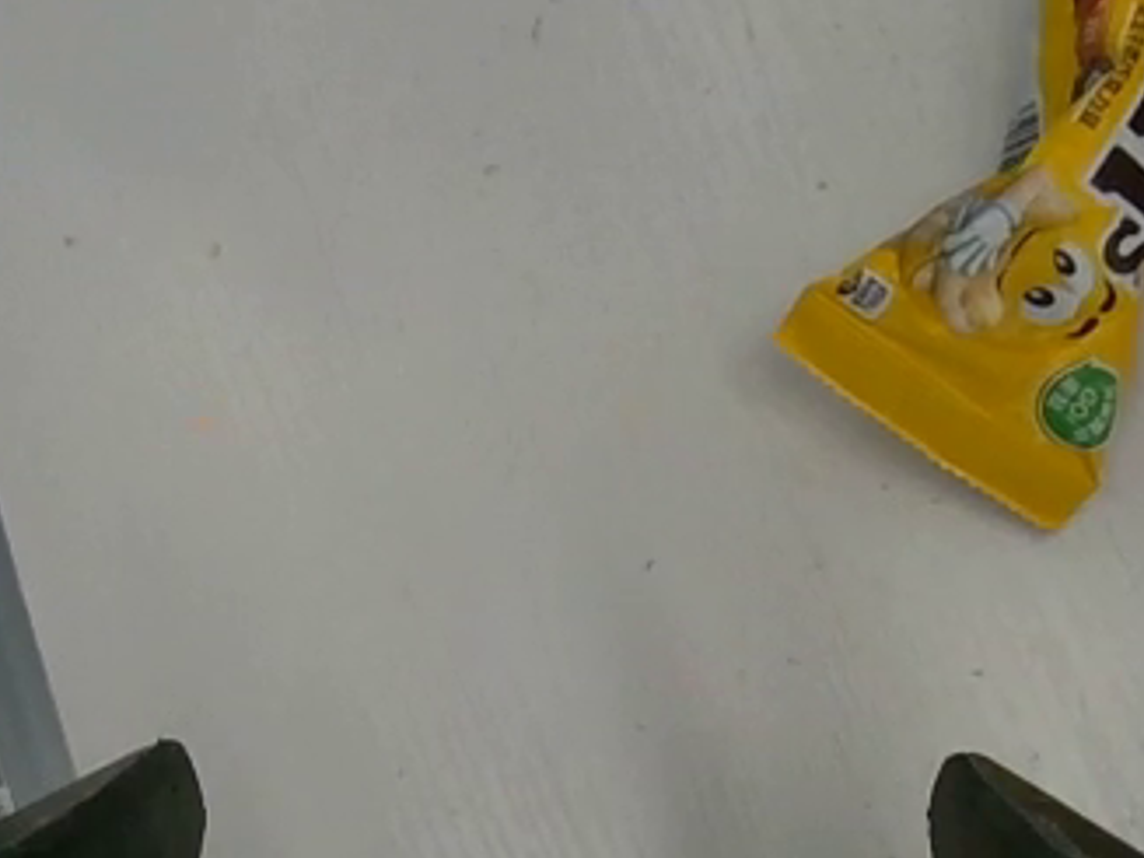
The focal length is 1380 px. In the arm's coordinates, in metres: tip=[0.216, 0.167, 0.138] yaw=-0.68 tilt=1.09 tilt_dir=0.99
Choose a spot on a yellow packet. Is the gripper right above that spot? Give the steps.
Yellow packet: at (981, 330)
Spot straight below the gripper: (702, 835)
Error right in the picture ~ 0.054 m
Error up in the picture ~ 0.087 m
Picture right, in the arm's axes = (cos(yaw), sin(yaw)) = (cos(-0.68), sin(-0.68)) = (0.778, -0.629)
Picture up, in the arm's axes = (-sin(yaw), cos(yaw)) = (0.629, 0.778)
Move = error right * picture right + error up * picture up = 0.054 * (0.778, -0.629) + 0.087 * (0.629, 0.778) = (0.097, 0.034) m
New position = tip + move = (0.216, 0.167) + (0.097, 0.034) = (0.313, 0.201) m
Length of the move = sqrt(0.097**2 + 0.034**2) = 0.103 m
Lined up (within 0.02 m)? 0.103 >= 0.02, so no
